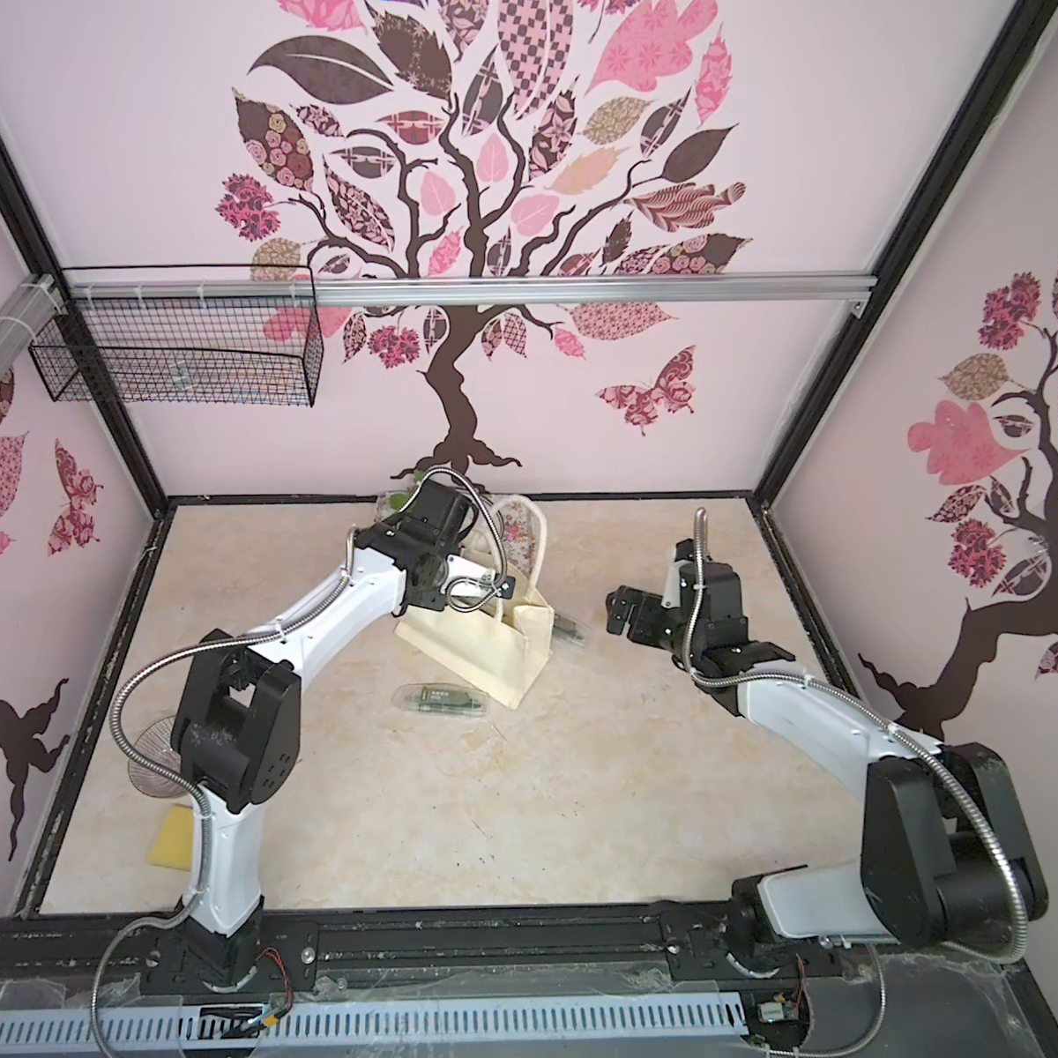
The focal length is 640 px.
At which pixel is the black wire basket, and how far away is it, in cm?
(191, 323), 95.1 cm
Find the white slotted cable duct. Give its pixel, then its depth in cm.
(562, 1010), 71.9 cm
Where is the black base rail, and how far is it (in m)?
(503, 956), 0.763 m
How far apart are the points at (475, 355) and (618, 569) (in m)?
0.448
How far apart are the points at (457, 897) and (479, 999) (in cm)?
10.7
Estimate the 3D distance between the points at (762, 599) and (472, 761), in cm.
58.3
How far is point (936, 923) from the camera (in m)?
0.426
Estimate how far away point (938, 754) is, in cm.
47.3
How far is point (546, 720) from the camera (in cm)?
94.4
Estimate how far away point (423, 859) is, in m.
0.826
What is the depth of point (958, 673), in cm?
83.6
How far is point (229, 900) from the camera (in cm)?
61.5
